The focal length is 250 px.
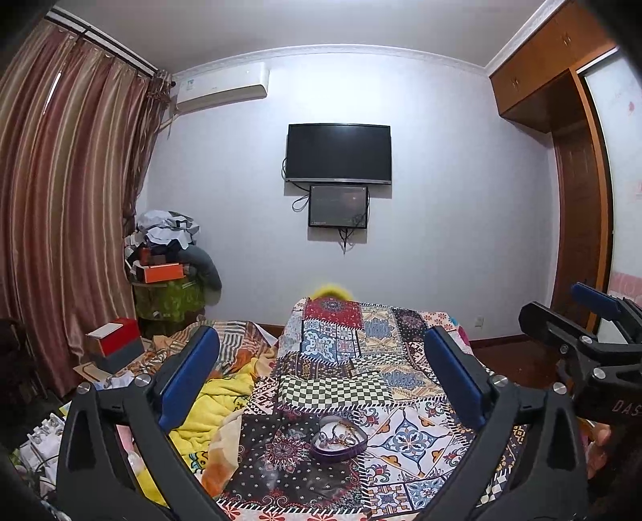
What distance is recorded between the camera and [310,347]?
794mm

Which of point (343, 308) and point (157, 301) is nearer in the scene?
point (343, 308)

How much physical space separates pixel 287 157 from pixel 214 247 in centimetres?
88.5

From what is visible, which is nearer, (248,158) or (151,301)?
(151,301)

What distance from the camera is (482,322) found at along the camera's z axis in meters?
1.731

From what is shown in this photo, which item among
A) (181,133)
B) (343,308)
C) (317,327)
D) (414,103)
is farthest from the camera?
(181,133)

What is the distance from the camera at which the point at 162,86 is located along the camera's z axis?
1.500m

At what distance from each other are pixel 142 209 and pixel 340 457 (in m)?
2.347

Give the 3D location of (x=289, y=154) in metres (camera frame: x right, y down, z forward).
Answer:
(-0.231, -0.737, 1.632)

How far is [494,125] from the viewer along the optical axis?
4.978 ft

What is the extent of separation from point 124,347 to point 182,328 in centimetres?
66.8

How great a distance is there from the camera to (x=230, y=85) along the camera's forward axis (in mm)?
1524

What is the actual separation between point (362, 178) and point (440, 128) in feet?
2.641

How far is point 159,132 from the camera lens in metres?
1.744

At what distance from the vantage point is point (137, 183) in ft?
5.393

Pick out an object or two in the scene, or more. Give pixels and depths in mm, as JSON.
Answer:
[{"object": "purple heart-shaped tin", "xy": [338, 439], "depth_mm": 354}, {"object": "patchwork quilt", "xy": [406, 433], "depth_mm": 379}, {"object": "yellow blanket", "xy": [217, 412], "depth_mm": 472}]

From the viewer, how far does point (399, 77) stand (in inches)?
60.83

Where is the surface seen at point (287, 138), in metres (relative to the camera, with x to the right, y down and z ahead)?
(-0.250, -0.866, 1.623)
